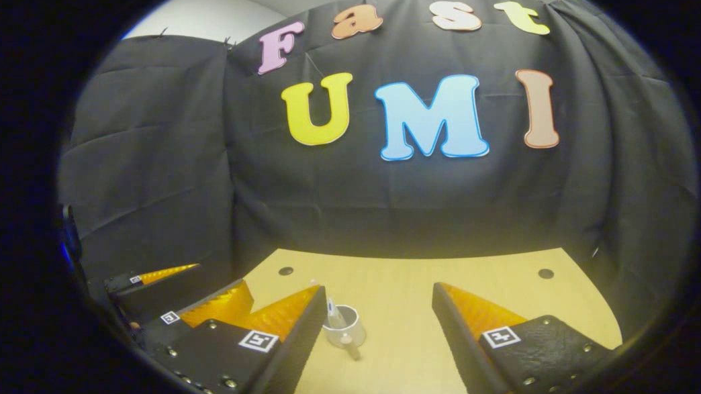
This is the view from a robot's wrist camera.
**What's the difference between how far the surface at (204,195) is and how far the surface at (297,274) is from the camera? Measure in millimeters.**
Roughly 152 mm

**What's the difference between how far the surface at (234,234) is and how far the surface at (199,203) is from the camera? Measure in millimeters.**
Roughly 166 mm

**Measured from the camera, is the surface at (334,170) farther than the surface at (283,237)?**
No

**Estimate how far the surface at (234,234) lies from the surface at (199,203) in the physical scene. Measure in millimeters.**
Roughly 251 mm

